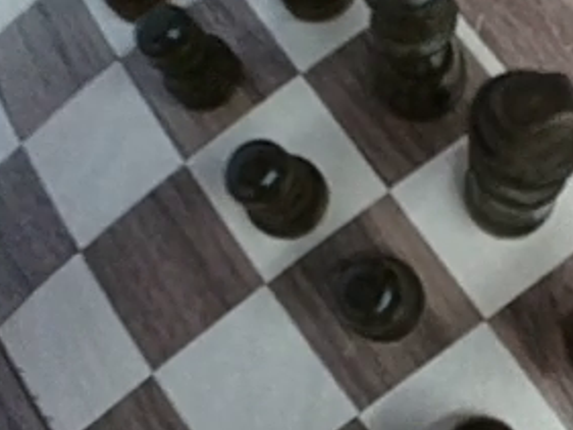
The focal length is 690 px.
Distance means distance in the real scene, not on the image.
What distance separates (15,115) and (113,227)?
1.56 inches

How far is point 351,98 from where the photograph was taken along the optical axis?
13.5cm

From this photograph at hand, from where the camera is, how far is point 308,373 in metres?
0.128

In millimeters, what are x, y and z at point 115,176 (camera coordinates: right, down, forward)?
(-37, -9, 145)

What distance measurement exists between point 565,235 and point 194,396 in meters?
0.079

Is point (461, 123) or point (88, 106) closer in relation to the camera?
point (461, 123)

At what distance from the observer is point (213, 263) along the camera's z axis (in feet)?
0.447

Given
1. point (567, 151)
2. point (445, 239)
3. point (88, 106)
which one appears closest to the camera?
point (567, 151)

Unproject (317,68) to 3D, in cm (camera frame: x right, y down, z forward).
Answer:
(0.6, -3.0, 13.8)

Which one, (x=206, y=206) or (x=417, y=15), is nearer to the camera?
(x=417, y=15)

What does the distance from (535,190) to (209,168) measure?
0.233 ft

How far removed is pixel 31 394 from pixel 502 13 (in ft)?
0.420

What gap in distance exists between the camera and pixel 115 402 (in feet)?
0.449

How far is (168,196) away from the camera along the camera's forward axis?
0.463 feet

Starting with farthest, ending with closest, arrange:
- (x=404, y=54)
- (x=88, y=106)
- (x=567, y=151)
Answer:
(x=88, y=106) > (x=404, y=54) > (x=567, y=151)

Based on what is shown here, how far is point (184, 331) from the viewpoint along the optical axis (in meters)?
0.136

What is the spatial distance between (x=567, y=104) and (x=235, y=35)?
86mm

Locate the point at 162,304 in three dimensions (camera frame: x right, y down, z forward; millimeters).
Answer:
(-25, 18, 138)

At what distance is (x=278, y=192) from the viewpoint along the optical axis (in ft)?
0.363

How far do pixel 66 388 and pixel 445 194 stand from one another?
3.49 inches

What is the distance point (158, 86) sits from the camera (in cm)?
14.6

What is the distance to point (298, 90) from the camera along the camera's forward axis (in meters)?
0.138

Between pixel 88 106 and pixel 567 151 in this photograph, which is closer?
pixel 567 151
